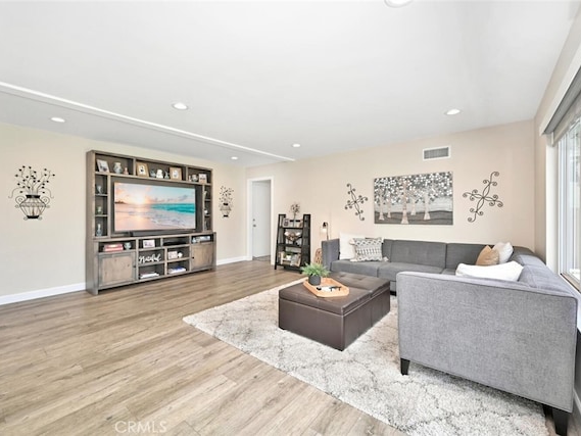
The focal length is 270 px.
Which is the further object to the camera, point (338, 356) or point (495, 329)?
point (338, 356)

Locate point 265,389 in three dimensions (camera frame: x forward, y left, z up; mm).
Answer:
(1832, 166, -1171)

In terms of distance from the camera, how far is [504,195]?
3.59m

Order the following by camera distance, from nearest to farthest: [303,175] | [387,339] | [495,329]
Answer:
1. [495,329]
2. [387,339]
3. [303,175]

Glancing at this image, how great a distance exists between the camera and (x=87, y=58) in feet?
6.80

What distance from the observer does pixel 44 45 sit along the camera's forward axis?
191 centimetres

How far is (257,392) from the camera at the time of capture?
5.91ft

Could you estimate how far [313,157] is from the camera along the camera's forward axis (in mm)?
5586

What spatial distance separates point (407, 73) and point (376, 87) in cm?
32

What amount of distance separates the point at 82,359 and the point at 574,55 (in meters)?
4.11

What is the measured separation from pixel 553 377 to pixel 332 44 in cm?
241

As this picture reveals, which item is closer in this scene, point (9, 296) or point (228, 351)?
point (228, 351)

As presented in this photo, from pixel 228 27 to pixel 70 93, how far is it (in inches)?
77.8

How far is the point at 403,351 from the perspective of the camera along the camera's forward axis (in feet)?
6.26

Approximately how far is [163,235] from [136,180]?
1.09 m

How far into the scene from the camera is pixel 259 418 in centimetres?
158

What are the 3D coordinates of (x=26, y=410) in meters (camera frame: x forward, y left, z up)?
(1.66, 1.62, -1.19)

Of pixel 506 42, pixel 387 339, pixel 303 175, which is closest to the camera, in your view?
pixel 506 42

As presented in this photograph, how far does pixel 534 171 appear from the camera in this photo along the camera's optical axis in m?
3.35

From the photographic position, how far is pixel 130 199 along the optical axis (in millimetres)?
4620

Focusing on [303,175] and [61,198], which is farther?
[303,175]

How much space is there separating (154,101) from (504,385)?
12.2 ft

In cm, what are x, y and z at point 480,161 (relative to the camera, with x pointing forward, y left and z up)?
(375, -268, 79)
